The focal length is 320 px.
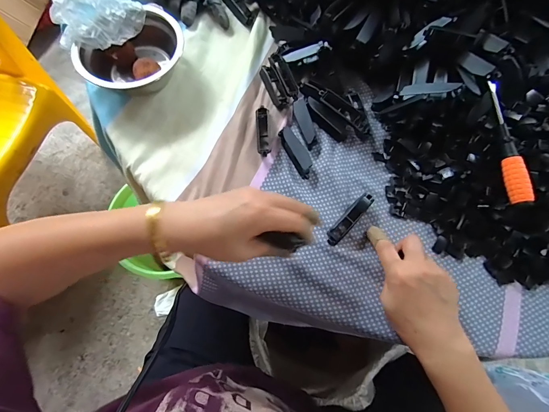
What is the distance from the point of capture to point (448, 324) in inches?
12.12

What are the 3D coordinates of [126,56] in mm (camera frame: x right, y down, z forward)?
(-214, -217, 464)

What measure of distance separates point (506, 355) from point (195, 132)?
1.449ft

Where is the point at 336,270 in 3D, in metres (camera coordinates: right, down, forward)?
(0.070, 0.073, 0.364)

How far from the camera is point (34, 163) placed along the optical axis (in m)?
1.33

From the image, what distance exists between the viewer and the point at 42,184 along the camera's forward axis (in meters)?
1.27

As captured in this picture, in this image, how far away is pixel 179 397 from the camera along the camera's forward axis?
0.27m

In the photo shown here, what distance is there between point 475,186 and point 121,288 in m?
1.12

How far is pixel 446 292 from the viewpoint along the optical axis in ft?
1.02

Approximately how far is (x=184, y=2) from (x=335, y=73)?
25.5 centimetres

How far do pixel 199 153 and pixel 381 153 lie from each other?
0.777 feet

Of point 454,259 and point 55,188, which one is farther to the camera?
point 55,188

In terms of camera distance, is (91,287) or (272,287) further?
(91,287)

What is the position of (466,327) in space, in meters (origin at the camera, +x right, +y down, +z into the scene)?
(0.209, 0.133, 0.350)

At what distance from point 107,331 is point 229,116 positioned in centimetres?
98.2

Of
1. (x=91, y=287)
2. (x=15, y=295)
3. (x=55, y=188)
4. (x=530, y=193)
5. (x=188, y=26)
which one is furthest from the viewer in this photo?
(x=55, y=188)

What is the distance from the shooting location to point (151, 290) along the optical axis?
1.12 metres

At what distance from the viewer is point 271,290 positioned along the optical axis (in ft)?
1.17

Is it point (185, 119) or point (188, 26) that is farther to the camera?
point (188, 26)

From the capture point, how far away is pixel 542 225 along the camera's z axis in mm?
359

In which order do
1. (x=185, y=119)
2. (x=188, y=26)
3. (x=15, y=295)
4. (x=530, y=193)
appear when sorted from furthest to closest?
(x=188, y=26), (x=185, y=119), (x=530, y=193), (x=15, y=295)

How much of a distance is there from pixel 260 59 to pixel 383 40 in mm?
169

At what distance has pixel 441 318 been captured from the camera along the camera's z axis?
0.31m
